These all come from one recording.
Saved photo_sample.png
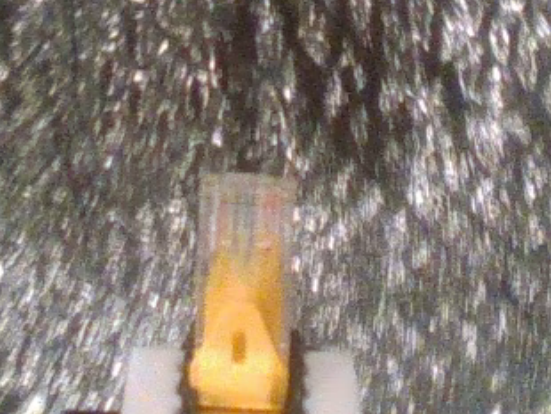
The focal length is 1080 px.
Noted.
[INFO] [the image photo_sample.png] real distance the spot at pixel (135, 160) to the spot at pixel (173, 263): 25 millimeters.
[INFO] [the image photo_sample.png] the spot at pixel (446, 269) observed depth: 242 millimeters.
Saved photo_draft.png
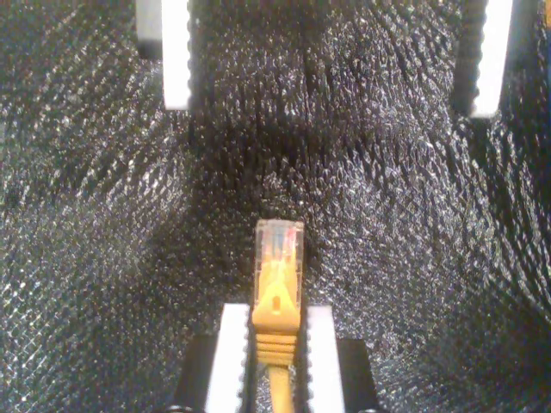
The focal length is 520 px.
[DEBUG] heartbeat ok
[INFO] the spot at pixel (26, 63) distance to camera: 436 millimeters.
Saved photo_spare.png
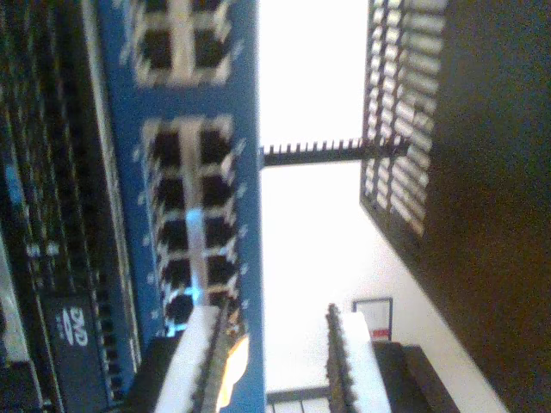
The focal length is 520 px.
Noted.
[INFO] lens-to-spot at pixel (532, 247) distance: 279 millimeters.
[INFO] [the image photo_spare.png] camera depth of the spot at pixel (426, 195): 425 millimeters.
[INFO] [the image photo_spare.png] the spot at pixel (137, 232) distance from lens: 169 millimeters.
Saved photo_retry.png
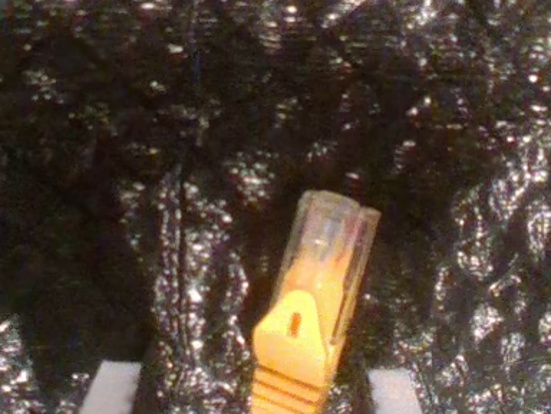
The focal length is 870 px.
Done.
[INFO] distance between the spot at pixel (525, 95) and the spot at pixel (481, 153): 11 millimeters.
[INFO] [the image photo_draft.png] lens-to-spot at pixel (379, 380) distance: 429 millimeters.
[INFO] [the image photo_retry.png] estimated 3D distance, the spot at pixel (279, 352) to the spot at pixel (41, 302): 37 millimeters.
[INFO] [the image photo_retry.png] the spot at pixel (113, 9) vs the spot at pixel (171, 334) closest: The spot at pixel (113, 9).
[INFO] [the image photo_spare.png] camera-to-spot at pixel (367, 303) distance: 3158 millimeters.
